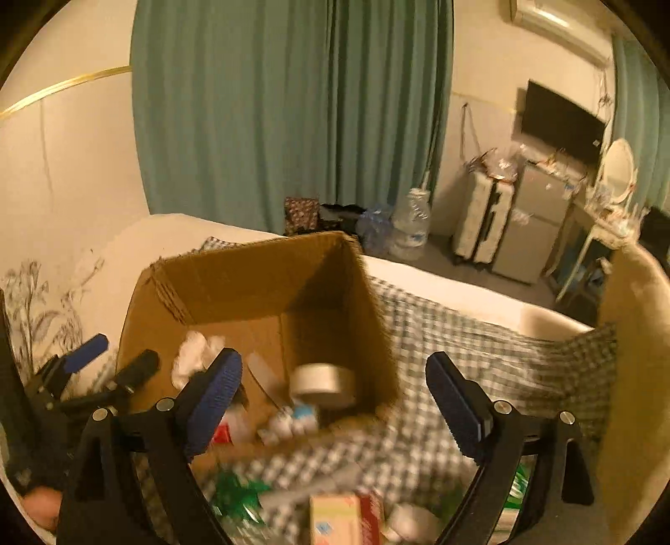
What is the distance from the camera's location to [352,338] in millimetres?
363

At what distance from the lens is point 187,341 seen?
0.310 meters

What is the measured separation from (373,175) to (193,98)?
5.144 feet

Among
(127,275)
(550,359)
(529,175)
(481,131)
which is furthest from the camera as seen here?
(481,131)

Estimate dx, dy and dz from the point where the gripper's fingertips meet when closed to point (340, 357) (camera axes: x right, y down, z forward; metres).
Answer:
(0.008, 0.071, 0.226)

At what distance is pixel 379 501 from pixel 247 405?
0.211m

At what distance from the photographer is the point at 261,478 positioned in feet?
0.769

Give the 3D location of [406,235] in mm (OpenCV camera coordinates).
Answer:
(452, -284, 1558)

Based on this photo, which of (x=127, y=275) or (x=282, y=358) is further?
(x=127, y=275)

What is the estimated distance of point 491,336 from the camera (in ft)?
1.228

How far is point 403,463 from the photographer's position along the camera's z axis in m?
0.249

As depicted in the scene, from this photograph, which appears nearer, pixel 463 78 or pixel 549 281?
pixel 463 78

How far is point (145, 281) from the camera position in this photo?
255 mm

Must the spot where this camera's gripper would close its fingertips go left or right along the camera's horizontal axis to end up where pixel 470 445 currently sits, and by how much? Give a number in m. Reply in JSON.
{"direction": "right", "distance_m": 0.044}

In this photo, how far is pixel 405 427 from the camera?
0.283 m

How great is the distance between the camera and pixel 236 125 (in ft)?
3.314

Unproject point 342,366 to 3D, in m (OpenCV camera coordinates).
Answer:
(0.011, 0.118, 0.345)

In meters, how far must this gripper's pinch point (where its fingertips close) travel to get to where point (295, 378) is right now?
0.177

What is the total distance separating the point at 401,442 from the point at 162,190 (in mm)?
1060

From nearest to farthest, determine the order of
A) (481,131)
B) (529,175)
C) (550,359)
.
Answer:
(550,359) < (529,175) < (481,131)

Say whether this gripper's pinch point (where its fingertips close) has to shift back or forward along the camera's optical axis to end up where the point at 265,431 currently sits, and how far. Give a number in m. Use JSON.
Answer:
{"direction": "forward", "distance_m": 0.134}

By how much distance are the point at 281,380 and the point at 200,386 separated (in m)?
0.276

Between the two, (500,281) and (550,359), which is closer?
(550,359)

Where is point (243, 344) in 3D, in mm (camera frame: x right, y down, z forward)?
(-138, 95, 364)

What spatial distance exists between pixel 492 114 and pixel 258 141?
5.221 feet

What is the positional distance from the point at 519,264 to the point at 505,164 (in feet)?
2.262

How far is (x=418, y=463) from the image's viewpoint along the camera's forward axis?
0.249 meters
